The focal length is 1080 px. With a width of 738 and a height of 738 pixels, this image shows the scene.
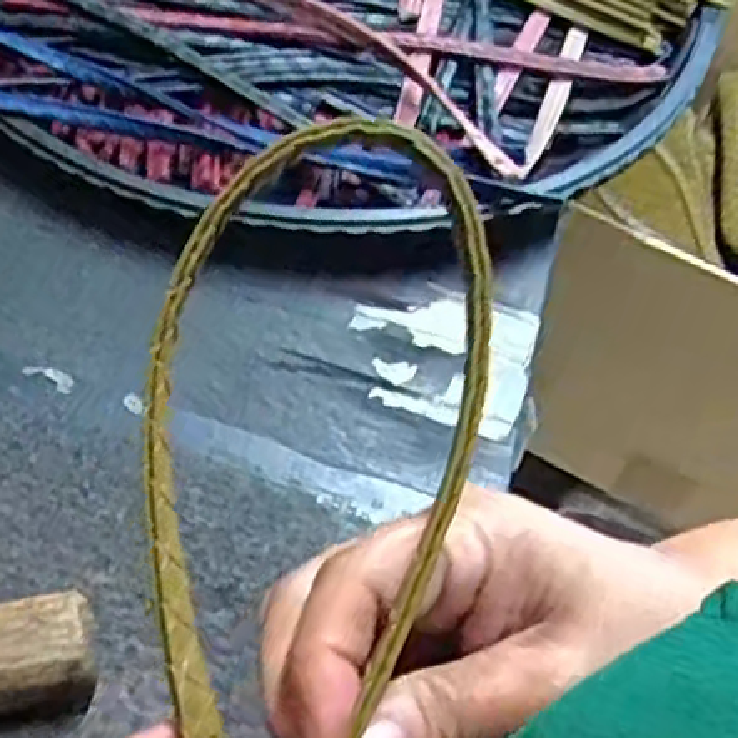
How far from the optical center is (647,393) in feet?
2.415

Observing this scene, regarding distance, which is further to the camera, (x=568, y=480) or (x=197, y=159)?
(x=568, y=480)

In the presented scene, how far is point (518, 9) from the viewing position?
0.568 meters

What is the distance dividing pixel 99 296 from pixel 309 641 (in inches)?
10.68

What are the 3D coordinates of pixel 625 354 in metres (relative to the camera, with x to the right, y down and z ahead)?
(0.165, -0.010, 0.720)

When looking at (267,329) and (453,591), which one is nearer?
(453,591)

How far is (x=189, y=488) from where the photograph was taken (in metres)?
0.395

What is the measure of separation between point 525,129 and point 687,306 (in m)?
0.196

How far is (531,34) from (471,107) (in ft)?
0.220

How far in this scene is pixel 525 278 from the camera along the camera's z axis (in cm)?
50.6

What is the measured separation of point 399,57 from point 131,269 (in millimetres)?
167

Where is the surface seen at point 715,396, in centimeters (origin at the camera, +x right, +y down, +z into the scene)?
(22.1, 1.7, 71.6)

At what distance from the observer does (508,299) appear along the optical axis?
0.500m

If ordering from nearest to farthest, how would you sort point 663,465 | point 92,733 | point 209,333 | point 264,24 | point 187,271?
point 187,271 → point 92,733 → point 209,333 → point 264,24 → point 663,465

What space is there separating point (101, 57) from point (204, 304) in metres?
0.135

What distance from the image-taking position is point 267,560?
0.385 m

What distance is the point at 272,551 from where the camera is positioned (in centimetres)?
38.7

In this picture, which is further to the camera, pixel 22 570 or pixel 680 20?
pixel 680 20

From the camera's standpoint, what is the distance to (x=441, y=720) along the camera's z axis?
0.770 feet

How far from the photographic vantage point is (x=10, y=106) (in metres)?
0.475

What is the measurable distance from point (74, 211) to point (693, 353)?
0.404m

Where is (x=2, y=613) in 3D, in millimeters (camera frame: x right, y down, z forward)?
(-116, 77, 335)

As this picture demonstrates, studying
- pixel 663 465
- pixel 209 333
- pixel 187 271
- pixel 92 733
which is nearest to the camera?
pixel 187 271
